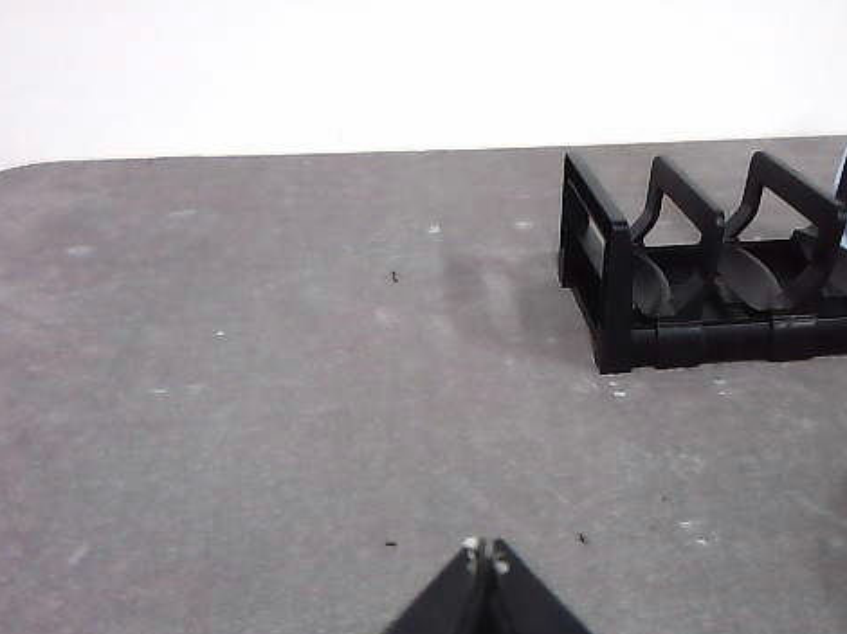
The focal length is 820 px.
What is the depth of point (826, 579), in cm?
29.3
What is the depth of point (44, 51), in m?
0.681
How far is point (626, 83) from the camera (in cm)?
75.1
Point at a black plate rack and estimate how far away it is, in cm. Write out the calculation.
Pixel: (721, 298)
Edge pixels: (801, 174), (805, 356)
Span in pixels = sqrt((805 - 801)^2 + (356 - 174)^2) = 182 px
Real span: about 9.5 cm
Distance from the camera = focal length * real span / span in pixels = 820 * 9.5 / 182 = 42.8 cm
